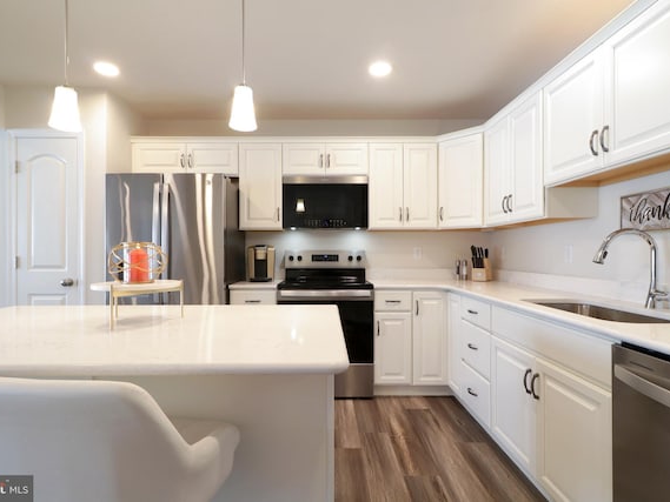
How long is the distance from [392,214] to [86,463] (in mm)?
2739

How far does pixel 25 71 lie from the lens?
8.17 feet

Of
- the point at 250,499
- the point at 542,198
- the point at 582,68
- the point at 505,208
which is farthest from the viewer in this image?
the point at 505,208

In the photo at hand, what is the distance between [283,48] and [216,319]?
1845 mm

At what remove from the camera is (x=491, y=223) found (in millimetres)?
2666

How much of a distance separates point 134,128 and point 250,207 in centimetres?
134

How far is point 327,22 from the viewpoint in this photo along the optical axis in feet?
6.46

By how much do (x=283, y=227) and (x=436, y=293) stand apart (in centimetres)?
145

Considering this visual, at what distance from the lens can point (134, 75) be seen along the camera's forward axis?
2537 millimetres

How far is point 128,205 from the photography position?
265 centimetres

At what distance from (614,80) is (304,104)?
2224mm

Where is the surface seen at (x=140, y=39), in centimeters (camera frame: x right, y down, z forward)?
(-125, -136, 212)

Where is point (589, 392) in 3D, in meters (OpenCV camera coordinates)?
(0.95, 0.53, 1.28)

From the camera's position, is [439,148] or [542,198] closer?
[542,198]

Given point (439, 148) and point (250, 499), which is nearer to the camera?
point (250, 499)

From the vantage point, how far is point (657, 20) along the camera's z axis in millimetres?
1292

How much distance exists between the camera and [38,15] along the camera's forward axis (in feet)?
6.30

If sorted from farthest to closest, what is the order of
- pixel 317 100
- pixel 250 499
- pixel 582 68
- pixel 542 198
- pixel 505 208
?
pixel 317 100
pixel 505 208
pixel 542 198
pixel 582 68
pixel 250 499

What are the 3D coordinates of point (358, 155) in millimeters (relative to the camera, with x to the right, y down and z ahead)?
(212, -871, 3057)

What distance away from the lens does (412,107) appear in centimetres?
310

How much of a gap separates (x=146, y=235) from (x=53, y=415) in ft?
7.50

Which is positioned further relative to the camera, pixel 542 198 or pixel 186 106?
pixel 186 106

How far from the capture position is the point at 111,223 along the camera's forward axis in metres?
2.64
